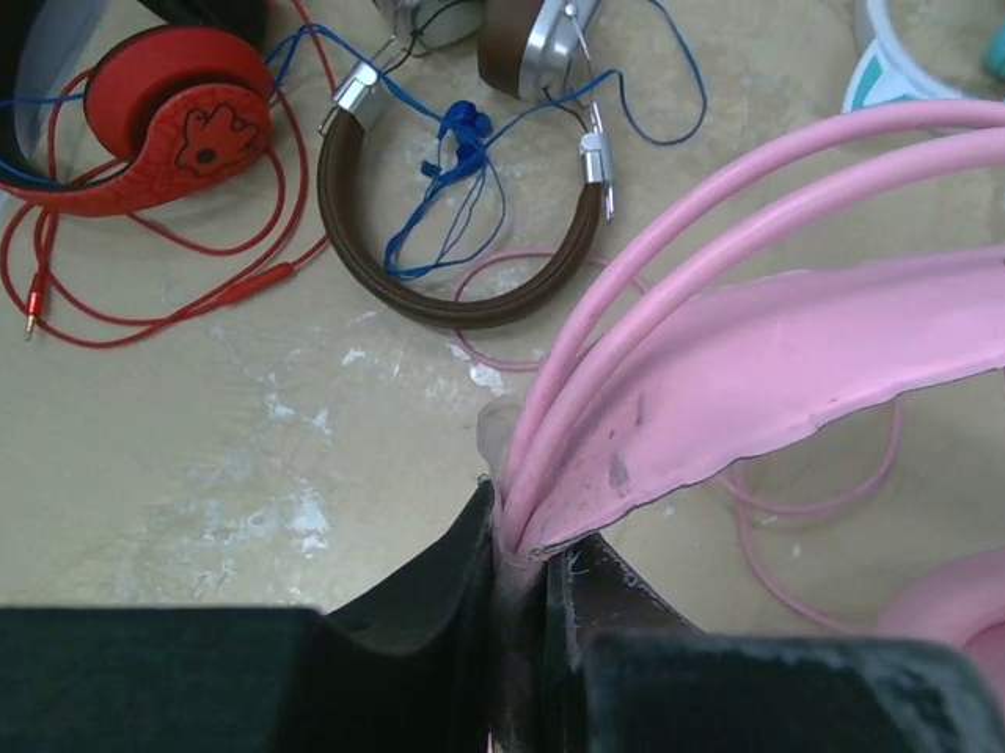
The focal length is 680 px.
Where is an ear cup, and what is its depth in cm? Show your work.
Pixel: (173, 58)
Edge pixels: (87, 117), (254, 48)
Size in pixels = √((254 − 87)² + (117 − 48)²) = 181 px
Actual size ≈ 8.2 cm
Distance = focal length × actual size ÷ size in pixels = 680 × 8.2 ÷ 181 = 30.8 cm
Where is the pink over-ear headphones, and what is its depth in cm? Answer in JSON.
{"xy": [727, 367], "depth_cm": 10.0}
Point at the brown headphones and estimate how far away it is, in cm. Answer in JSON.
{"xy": [528, 40], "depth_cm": 32.2}
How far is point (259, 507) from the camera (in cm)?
36.1
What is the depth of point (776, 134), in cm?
38.7
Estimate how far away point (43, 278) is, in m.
0.368
